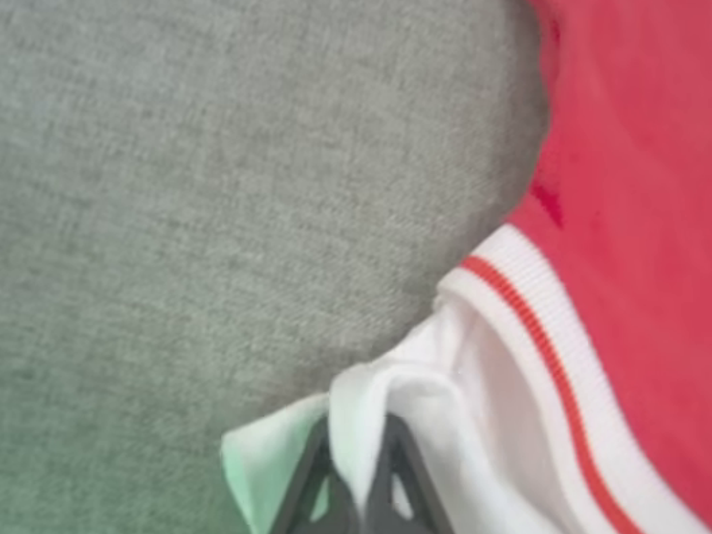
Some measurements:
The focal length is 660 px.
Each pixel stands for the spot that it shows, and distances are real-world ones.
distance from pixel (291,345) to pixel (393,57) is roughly 2.6 inches
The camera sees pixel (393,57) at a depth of 5.7 inches.
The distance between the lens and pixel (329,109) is 5.2 inches.
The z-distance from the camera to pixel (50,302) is 4.0 inches.
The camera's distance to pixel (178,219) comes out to 4.5 inches.
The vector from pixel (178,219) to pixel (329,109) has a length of 1.5 inches.
